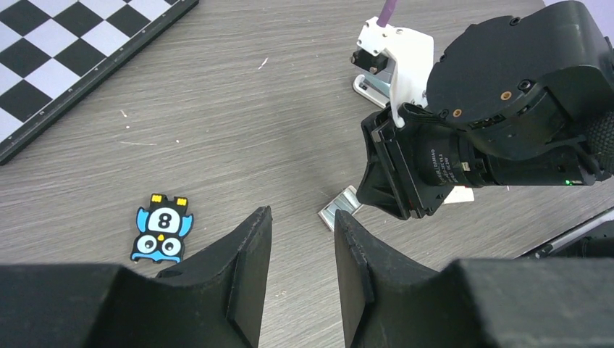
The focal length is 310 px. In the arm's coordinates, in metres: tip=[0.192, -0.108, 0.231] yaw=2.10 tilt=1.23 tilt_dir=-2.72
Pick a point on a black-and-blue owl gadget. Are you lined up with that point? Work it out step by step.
Black-and-blue owl gadget: pixel (162, 228)
Where the gripper would land if lowered vertically: (248, 255)
Error right in the picture ≈ -0.089 m
Error up in the picture ≈ 0.022 m
Picture right, in the arm's axes = (cos(yaw), sin(yaw)) = (cos(2.10), sin(2.10)) = (-0.505, 0.863)
Picture up, in the arm's axes = (-sin(yaw), cos(yaw)) = (-0.863, -0.505)
Move = error right · picture right + error up · picture up = -0.089 · (-0.505, 0.863) + 0.022 · (-0.863, -0.505) = (0.026, -0.088) m
New position = tip + move = (0.192, -0.108) + (0.026, -0.088) = (0.218, -0.196) m
Distance to move = √(0.026² + (-0.088)²) = 0.092 m
Lined up (within 0.02 m)? 0.092 ≥ 0.02, so no
